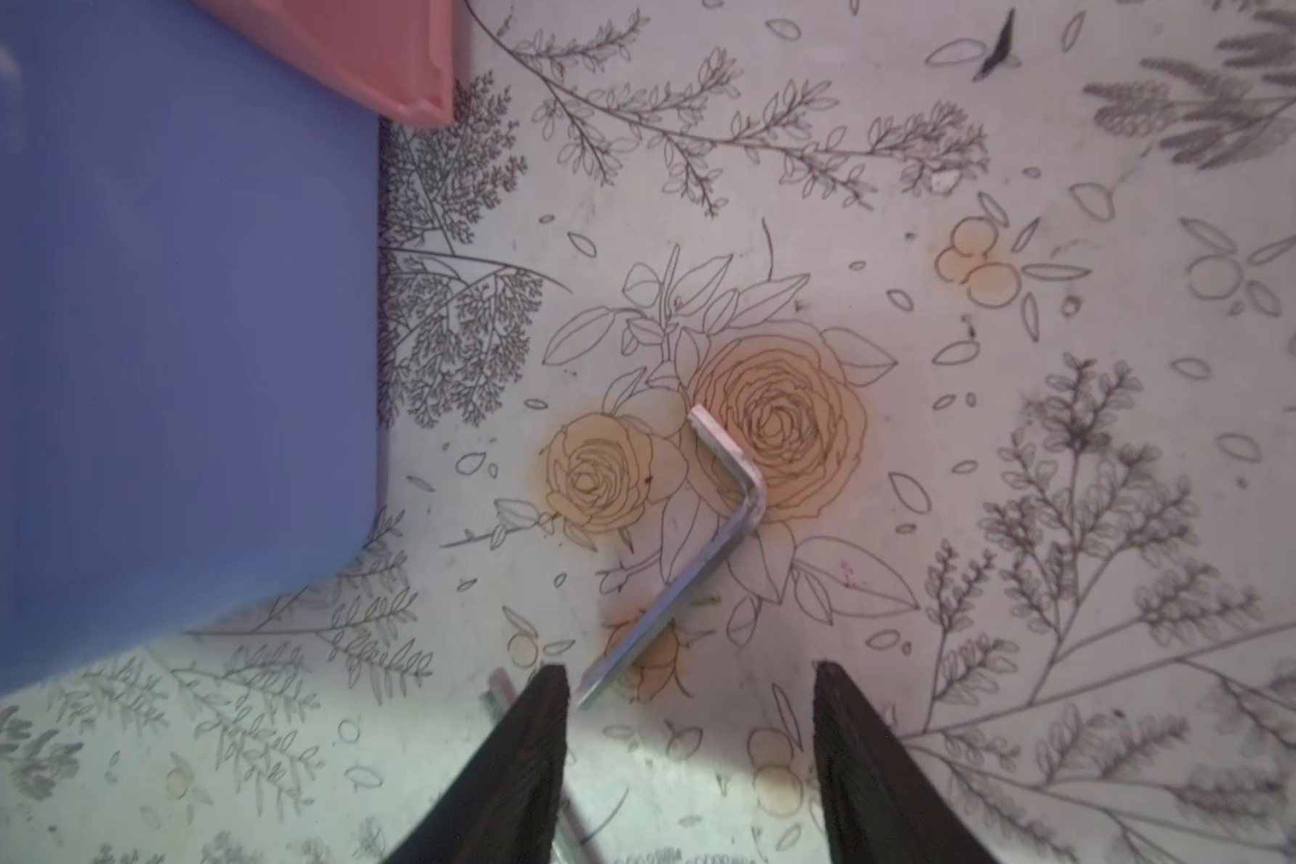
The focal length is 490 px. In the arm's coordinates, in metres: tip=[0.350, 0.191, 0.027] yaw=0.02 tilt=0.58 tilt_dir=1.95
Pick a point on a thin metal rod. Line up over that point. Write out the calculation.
Thin metal rod: pixel (739, 525)
Spot straight below the gripper: (699, 664)
Gap right in the image ≈ 0.009 m
Gap up in the image ≈ 0.029 m
Image right, in the arm's axes = (cos(yaw), sin(yaw)) = (cos(0.02), sin(0.02)) = (1.000, 0.020)
Image up, in the arm's axes = (-sin(yaw), cos(yaw)) = (-0.020, 1.000)
Move = gap right * image right + gap up * image up = 0.009 * (1.000, 0.020) + 0.029 * (-0.020, 1.000) = (0.008, 0.029) m
Goal = tip + move = (0.350, 0.191) + (0.008, 0.029) = (0.358, 0.220) m
Length of the move = sqrt(0.008^2 + 0.029^2) = 0.030 m
Already lined up (within 0.02 m)? 0.030 >= 0.02, so no
